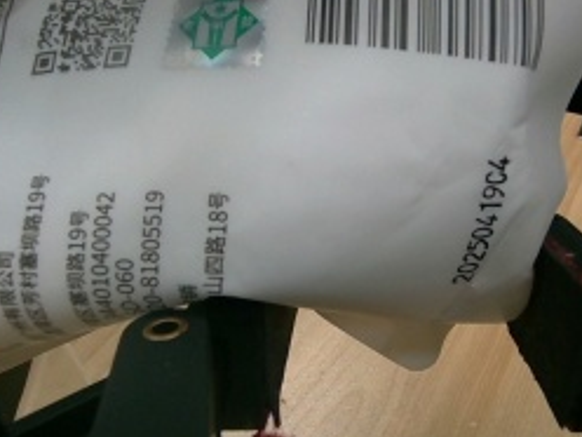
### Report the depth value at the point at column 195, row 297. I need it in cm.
It's about 6.7 centimetres away.

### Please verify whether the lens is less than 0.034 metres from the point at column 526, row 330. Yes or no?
no

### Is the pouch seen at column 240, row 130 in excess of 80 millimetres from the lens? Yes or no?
no

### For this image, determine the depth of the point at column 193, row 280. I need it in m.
Somewhere near 0.066 metres.

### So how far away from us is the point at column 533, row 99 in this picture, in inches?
It's about 2.5 inches away.

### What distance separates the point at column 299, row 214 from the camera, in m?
Approximately 0.062 metres.

